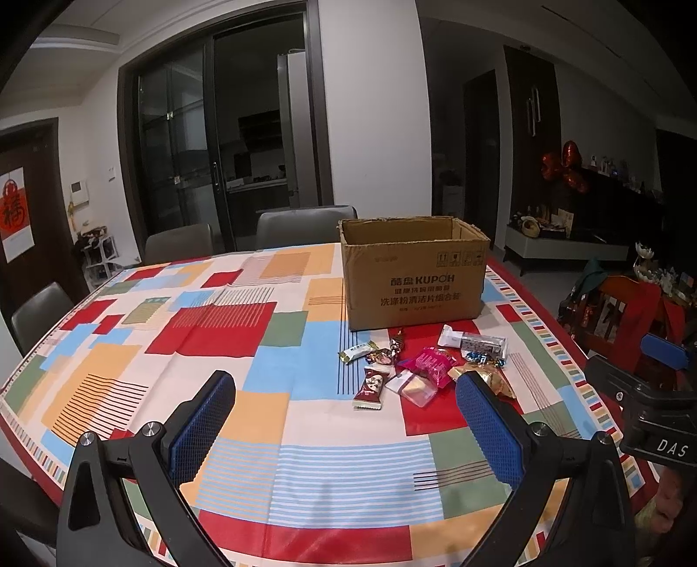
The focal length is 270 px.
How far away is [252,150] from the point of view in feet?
10.965

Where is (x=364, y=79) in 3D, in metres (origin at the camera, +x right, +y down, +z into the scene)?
(0.109, -1.212, 1.134)

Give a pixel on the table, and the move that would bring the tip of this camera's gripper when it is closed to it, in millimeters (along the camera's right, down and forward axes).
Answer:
(174, 332), offset (-351, 38, 338)

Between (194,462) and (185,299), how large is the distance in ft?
2.079

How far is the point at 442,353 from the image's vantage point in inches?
13.33

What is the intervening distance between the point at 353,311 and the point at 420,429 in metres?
0.210

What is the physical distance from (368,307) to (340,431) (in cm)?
19.9

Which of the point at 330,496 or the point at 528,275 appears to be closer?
the point at 330,496

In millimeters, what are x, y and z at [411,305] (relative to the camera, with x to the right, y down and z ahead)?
(105, 14, 418)

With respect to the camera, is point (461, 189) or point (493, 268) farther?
point (461, 189)

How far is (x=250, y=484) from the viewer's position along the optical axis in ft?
0.711

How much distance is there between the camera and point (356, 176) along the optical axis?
143.8 cm

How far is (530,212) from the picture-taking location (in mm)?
2094

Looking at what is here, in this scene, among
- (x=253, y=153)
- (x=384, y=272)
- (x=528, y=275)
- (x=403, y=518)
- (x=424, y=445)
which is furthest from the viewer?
(x=253, y=153)

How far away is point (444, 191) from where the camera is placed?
3.315m

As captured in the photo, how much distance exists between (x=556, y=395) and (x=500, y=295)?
28.0 centimetres

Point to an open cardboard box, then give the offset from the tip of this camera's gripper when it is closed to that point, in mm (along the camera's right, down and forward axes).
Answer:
(414, 275), offset (104, -66, 260)

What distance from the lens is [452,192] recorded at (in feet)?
10.845

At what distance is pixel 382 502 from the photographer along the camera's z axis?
0.199 meters
